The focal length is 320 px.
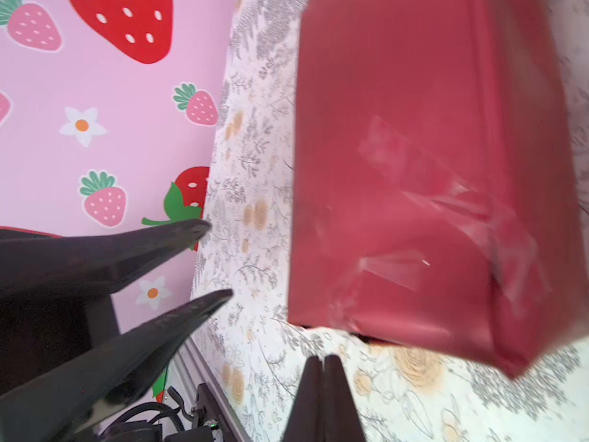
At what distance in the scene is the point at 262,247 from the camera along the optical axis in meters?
0.410

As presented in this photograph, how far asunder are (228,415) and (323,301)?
0.354m

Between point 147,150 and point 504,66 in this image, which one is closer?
point 504,66

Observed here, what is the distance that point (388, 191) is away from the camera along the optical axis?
0.134 m

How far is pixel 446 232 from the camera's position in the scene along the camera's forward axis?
11.0 centimetres

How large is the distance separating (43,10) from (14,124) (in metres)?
0.177

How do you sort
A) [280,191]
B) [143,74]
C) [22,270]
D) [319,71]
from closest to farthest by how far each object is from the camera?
[22,270], [319,71], [280,191], [143,74]

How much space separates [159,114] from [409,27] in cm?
60.2

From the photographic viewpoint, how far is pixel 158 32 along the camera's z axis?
0.612m

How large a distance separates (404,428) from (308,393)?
17.3cm

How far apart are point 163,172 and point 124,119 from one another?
0.109 meters

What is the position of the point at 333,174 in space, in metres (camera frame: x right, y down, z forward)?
(0.021, -0.023, 0.168)

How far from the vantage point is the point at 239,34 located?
22.27 inches

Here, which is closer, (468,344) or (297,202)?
(468,344)

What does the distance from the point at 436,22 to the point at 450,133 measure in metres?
0.046

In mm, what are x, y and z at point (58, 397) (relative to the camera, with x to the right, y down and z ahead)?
(-78, 55, 122)

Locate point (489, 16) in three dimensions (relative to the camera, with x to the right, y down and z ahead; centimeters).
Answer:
(7.1, -7.0, 10.5)

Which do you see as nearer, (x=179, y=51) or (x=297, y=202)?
(x=297, y=202)

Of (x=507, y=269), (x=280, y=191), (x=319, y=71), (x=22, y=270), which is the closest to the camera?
(x=507, y=269)

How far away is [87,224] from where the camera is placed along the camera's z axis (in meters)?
0.608

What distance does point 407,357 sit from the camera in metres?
0.216

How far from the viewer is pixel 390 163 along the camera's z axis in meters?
0.134

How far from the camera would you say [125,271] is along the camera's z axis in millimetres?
169
